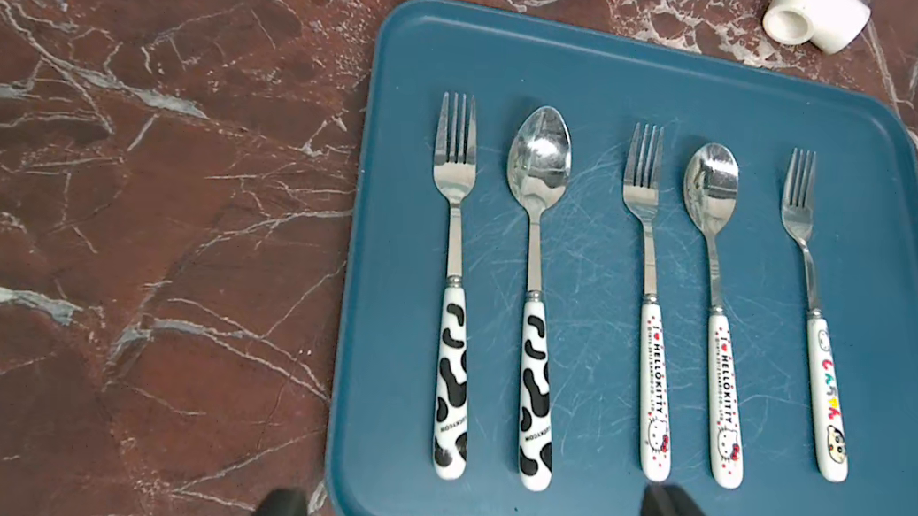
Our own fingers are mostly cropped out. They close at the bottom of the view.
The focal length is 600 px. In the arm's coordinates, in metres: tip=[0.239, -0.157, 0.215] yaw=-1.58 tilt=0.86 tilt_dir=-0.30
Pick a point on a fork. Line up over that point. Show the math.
Fork: at (802, 170)
Where the gripper would land: (338, 440)
Offset right in the picture: about 0.290 m
Offset up in the picture: about 0.150 m
Picture right, in the arm's axes = (cos(yaw), sin(yaw)) = (cos(-1.58), sin(-1.58)) = (-0.009, -1.000)
Picture up, in the arm's axes = (-sin(yaw), cos(yaw)) = (1.000, -0.009)
Move = offset right * picture right + offset up * picture up = 0.290 * (-0.009, -1.000) + 0.150 * (1.000, -0.009) = (0.147, -0.291) m
Target = tip + move = (0.239, -0.157) + (0.147, -0.291) = (0.386, -0.448) m
Length of the move = sqrt(0.147^2 + (-0.291)^2) = 0.326 m
Already lined up (within 0.02 m)? 0.326 >= 0.02, so no
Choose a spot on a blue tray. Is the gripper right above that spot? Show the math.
Blue tray: at (908, 498)
Where the gripper would land: (338, 440)
Offset right in the picture: about 0.330 m
Offset up in the picture: about -0.035 m
Picture right, in the arm's axes = (cos(yaw), sin(yaw)) = (cos(-1.58), sin(-1.58)) = (-0.009, -1.000)
Picture up, in the arm's axes = (-sin(yaw), cos(yaw)) = (1.000, -0.009)
Move = offset right * picture right + offset up * picture up = 0.330 * (-0.009, -1.000) + (-0.035) * (1.000, -0.009) = (-0.038, -0.330) m
Target = tip + move = (0.239, -0.157) + (-0.038, -0.330) = (0.201, -0.487) m
Length of the move = sqrt((-0.038)^2 + (-0.330)^2) = 0.332 m
Lined up (within 0.02 m)? 0.332 >= 0.02, so no
